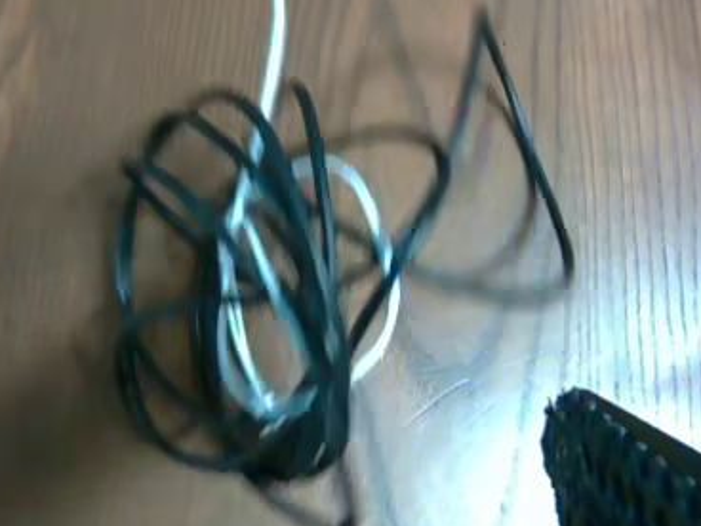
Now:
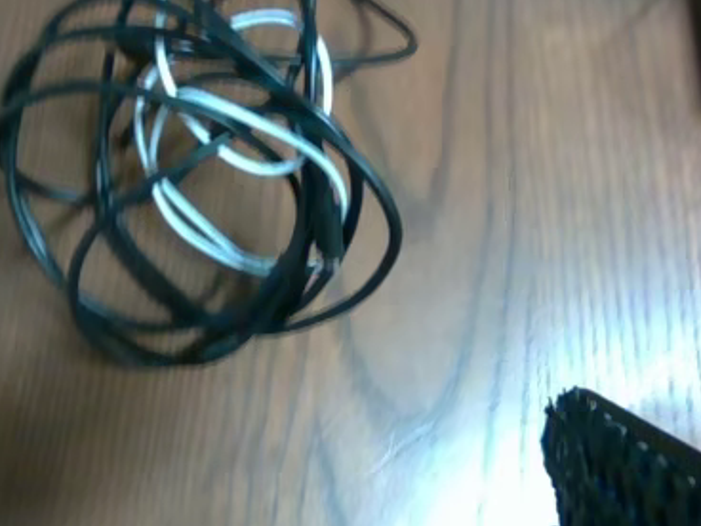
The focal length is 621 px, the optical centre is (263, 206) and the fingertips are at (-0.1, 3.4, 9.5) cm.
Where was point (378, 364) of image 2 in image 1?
[417, 318]
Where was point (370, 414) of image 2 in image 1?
[409, 364]
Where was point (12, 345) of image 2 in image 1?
[72, 292]
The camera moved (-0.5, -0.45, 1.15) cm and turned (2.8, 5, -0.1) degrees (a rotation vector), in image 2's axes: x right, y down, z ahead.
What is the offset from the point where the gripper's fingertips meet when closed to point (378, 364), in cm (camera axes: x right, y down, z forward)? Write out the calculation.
Match in image 1: (417, 318)
Lens distortion: small
Without the rotation = (417, 318) rotated by (-2.8, -5, 0.1) degrees = (362, 348)
Disparity in x = 362 - 378 = -16 px
Pixels from centre = 362 - 263 = 99 px
Depth = (focal length * move right - pixels from centre * move ahead) / disparity = (621 * (-0.5) - 99 * 1.15) / (-16) = (-310.5 - 113.85) / (-16) = -424.35 / (-16) = 26.5 cm
Right of the camera = (x - centre x) * depth / focal length = (378 - 263) * 26.5 / 621 = 4.9 cm
Down from the camera = (y - centre y) * depth / focal length = (364 - 206) * 26.5 / 621 = 6.7 cm
From the fingertips = (right, down, depth) - fingertips = (4.9, 6.7, 26.5) - (-0.1, 3.4, 9.5) = (5.0, 3.3, 17.0) cm
Between the fingers? no
